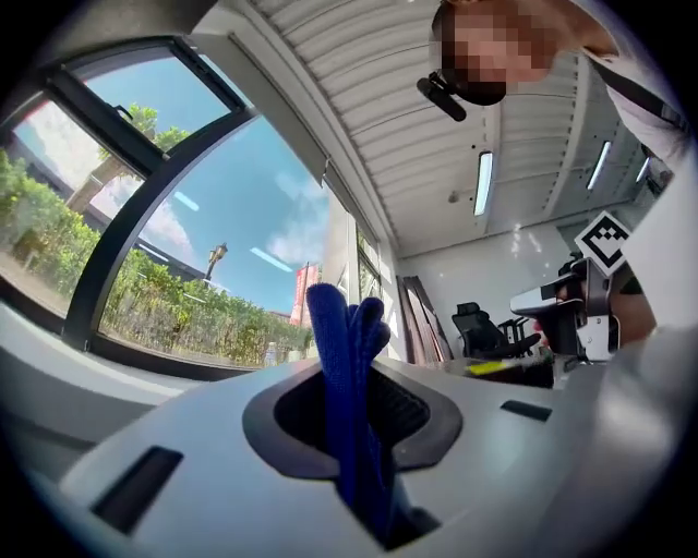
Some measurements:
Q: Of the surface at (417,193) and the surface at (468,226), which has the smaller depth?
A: the surface at (417,193)
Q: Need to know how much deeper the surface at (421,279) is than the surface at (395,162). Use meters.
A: 1.36 m
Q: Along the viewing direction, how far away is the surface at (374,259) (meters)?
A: 2.87 m
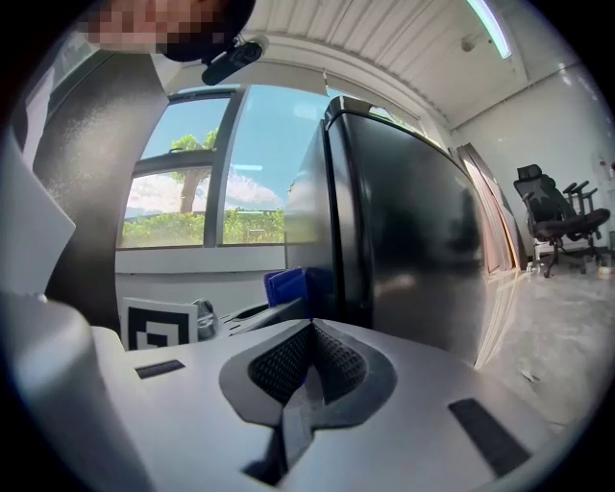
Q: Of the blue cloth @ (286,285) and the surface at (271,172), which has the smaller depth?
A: the blue cloth @ (286,285)
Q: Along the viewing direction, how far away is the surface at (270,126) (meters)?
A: 1.00 m
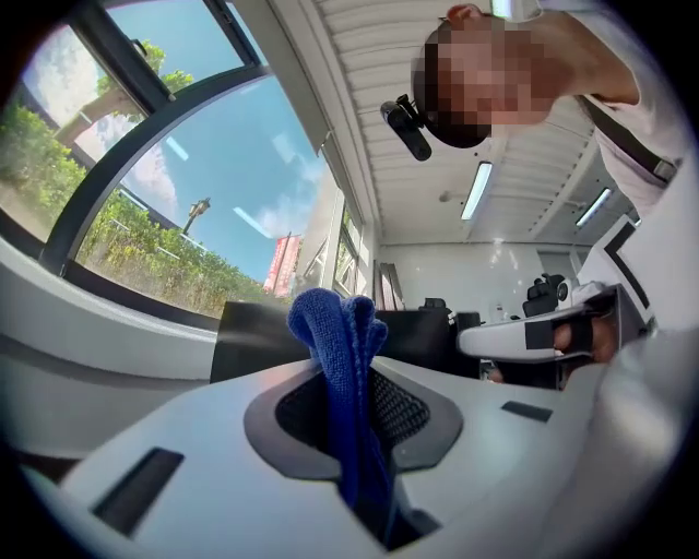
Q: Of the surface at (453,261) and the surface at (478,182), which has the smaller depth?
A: the surface at (478,182)
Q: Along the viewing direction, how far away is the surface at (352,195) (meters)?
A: 2.42 m
